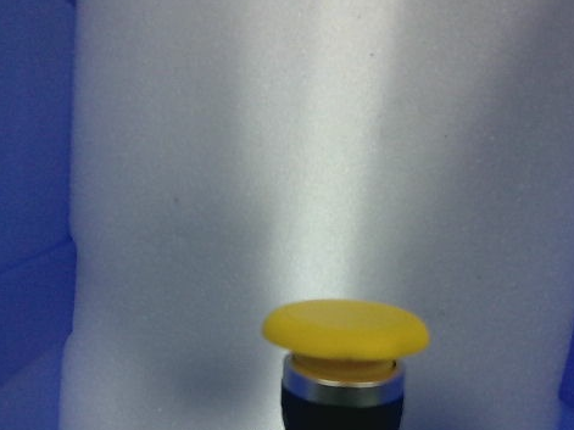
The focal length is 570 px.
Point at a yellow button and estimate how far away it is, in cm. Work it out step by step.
Pixel: (317, 329)
Edges: (262, 330), (427, 330)
Size in the image = 427 − 262 = 165 px
Physical size ≈ 4.2 cm
Depth = focal length × physical size ÷ size in the image = 570 × 4.2 ÷ 165 = 14.5 cm
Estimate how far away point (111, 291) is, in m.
0.191
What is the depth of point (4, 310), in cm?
14.8
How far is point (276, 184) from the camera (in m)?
0.183
